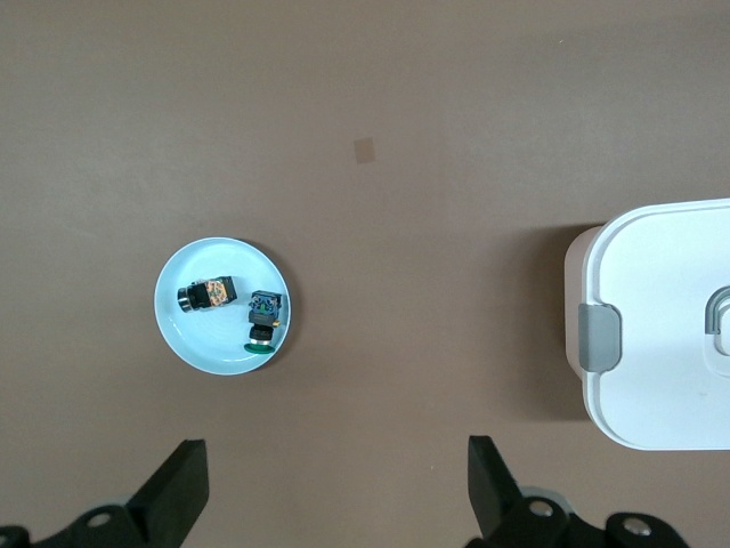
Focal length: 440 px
### Estimate the camera's range to the light-blue plate @ column 193, row 341. Use mm.
about 604 millimetres

### What depth would a depth sensor at the camera report for the orange switch @ column 205, row 295? Use mm.
about 570 millimetres

### From this vantage point, how far off is the white lidded box @ column 672, row 321? Use mm.
about 404 millimetres

### Looking at this photo, what's the depth of the blue-topped switch @ column 264, row 316? Use mm.
about 565 millimetres

